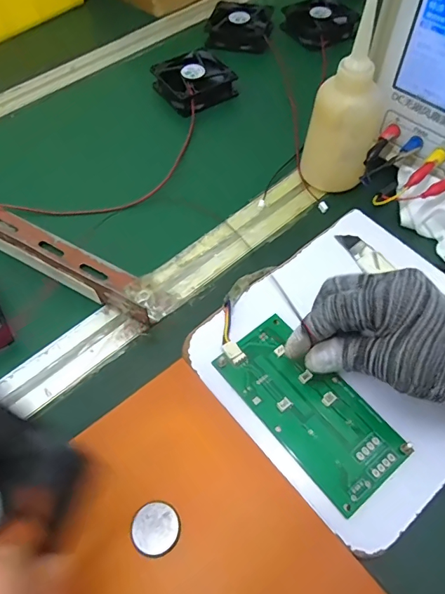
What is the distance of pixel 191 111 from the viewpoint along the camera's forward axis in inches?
20.16

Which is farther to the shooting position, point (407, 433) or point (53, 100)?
point (53, 100)

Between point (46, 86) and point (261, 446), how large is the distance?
50.0cm

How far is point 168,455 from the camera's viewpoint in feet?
0.96

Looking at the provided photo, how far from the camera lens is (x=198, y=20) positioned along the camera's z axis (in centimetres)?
60.7

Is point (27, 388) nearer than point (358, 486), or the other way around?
point (358, 486)

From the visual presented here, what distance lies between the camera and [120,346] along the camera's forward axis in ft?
1.18

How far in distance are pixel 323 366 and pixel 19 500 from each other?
0.615 feet

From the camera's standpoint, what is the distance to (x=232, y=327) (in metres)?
0.34

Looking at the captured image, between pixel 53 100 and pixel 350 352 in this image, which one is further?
pixel 53 100

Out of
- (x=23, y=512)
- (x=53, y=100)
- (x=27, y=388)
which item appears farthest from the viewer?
(x=53, y=100)

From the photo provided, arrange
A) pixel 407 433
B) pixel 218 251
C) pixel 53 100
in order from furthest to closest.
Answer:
pixel 53 100 → pixel 218 251 → pixel 407 433

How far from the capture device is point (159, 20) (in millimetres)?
629

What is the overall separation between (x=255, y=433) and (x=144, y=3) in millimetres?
625

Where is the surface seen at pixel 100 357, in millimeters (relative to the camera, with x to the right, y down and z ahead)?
(-97, 48, 353)

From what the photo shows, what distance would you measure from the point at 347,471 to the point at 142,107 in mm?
489

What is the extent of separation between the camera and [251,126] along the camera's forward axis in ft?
2.09

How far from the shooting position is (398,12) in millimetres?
359

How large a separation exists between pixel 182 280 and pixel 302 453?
0.17 metres

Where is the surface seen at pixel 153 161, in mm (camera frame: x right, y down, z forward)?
(-91, -179, 584)

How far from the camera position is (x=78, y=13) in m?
0.70

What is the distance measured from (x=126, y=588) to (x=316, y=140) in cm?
37.4

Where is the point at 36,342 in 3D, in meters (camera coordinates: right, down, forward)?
(-0.176, 0.043, 0.419)
